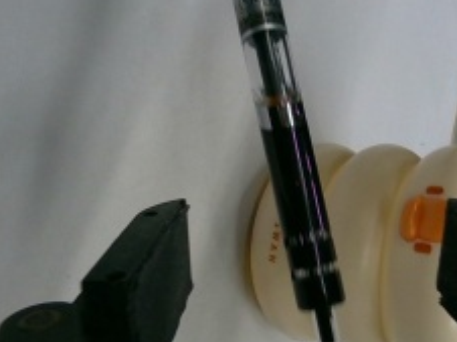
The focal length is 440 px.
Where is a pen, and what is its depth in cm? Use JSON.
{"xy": [318, 292], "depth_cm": 9.4}
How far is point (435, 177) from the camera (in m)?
0.168
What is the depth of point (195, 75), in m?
0.170
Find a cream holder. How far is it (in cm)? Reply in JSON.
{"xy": [391, 187], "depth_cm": 17.8}
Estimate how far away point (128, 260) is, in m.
0.072
